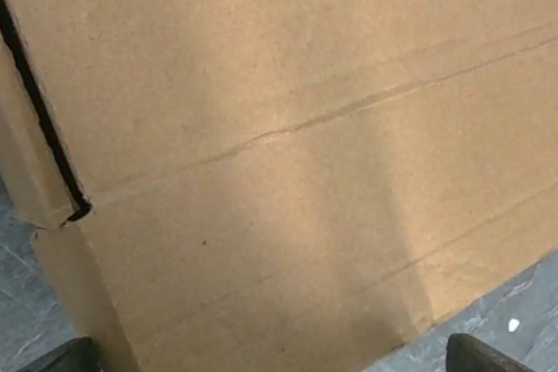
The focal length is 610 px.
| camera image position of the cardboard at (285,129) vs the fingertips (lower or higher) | higher |
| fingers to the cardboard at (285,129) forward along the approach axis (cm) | 2.7 |
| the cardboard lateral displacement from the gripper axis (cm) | right 0.5 |
